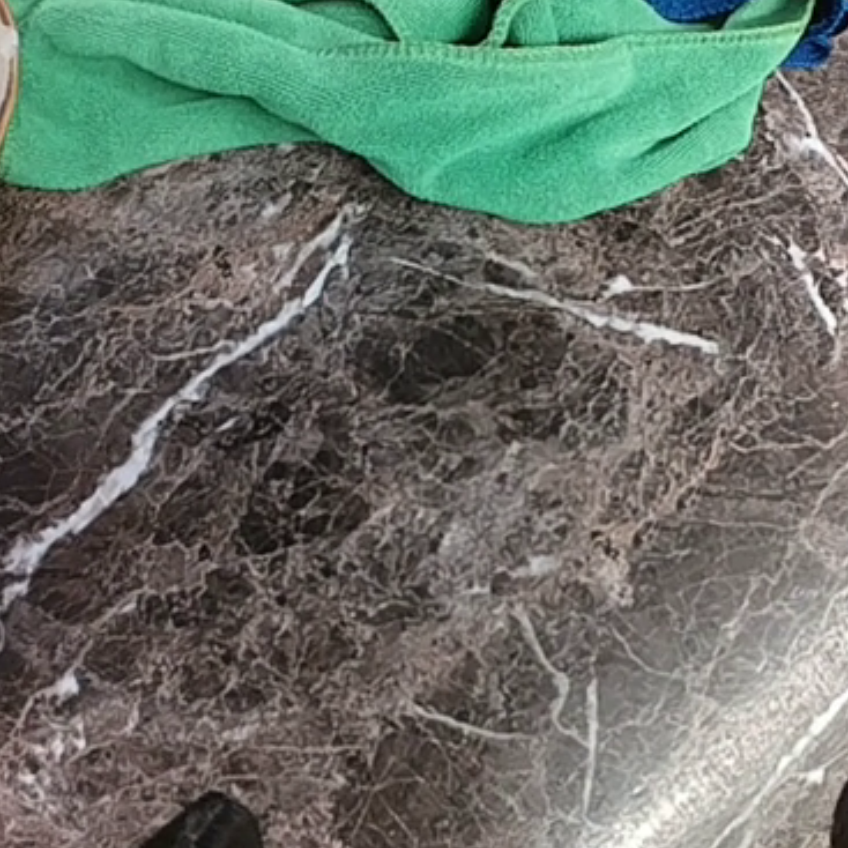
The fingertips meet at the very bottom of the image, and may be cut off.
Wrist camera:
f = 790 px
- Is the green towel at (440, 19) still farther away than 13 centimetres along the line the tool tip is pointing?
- Yes.
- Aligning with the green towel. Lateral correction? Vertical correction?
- Left by 3.2 centimetres / up by 10.9 centimetres.
